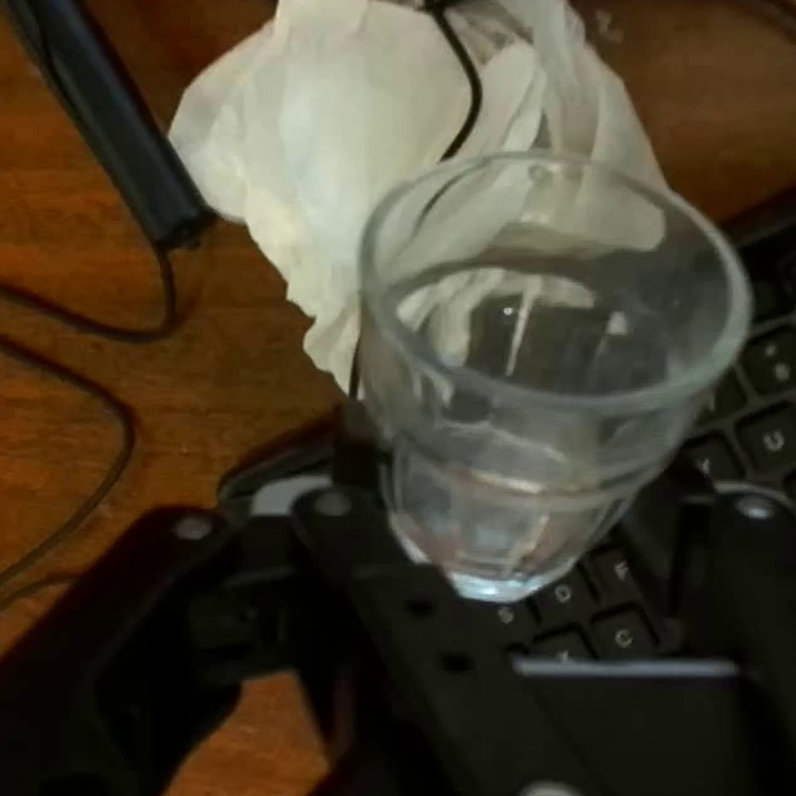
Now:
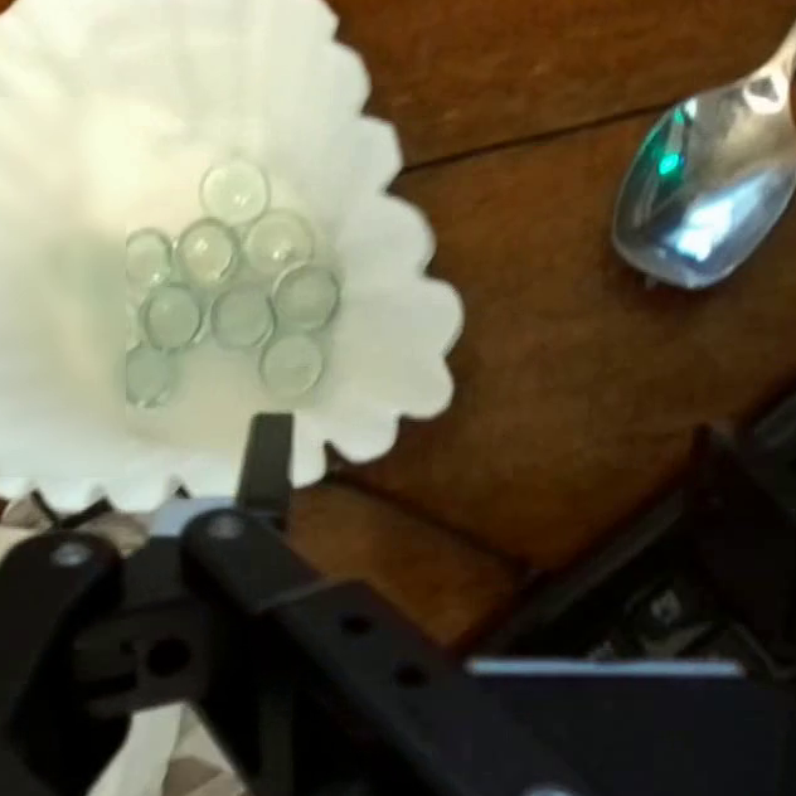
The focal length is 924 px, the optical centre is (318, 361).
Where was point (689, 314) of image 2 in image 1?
out of view
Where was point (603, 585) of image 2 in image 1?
out of view
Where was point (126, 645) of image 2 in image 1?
on the gripper
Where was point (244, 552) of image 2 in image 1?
on the gripper
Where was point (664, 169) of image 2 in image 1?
out of view
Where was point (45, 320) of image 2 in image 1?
out of view
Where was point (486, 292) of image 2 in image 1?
out of view
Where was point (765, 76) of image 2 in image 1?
out of view
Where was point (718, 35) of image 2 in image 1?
out of view
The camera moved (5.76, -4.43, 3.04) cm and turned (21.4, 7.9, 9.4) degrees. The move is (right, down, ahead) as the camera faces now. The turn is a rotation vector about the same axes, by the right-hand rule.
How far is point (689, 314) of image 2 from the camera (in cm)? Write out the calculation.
Match in image 1: out of view, so can't triangulate
Estimated depth ≈ 23.9 cm
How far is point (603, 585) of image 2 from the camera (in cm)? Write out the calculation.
Match in image 1: out of view, so can't triangulate
Estimated depth ≈ 21.4 cm
